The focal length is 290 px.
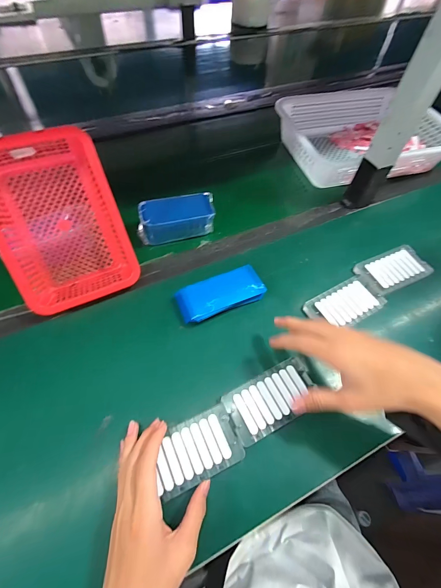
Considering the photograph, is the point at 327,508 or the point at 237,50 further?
the point at 237,50

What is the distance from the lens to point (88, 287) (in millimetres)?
437

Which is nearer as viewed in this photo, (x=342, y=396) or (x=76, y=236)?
(x=342, y=396)

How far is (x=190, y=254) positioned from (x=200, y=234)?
45 mm

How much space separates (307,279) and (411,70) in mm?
324

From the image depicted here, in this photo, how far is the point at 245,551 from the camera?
40.4 centimetres

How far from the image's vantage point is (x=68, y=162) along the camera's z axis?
41.5cm

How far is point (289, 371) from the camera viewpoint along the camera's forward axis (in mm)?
385

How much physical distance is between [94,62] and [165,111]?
3.245ft

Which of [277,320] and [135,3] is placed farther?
[135,3]

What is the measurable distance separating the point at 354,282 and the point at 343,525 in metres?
0.35

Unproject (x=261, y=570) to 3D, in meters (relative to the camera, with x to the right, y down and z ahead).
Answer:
(0.052, 0.353, 0.366)

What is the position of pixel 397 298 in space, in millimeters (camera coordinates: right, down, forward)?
(381, 10, 618)

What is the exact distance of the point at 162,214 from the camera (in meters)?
0.48

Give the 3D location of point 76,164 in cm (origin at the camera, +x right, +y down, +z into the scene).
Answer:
(-21.1, -19.0, 42.1)

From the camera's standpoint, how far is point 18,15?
1022 mm

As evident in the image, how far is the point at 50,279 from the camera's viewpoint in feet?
1.43

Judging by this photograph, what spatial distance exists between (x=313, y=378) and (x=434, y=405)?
143 mm

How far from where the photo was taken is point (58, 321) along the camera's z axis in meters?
0.43

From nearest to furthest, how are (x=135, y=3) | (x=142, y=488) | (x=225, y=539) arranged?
(x=142, y=488), (x=225, y=539), (x=135, y=3)

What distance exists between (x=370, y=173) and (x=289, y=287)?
0.26 meters

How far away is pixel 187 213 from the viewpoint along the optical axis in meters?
0.49

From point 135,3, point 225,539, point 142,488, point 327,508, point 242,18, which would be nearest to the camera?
point 142,488
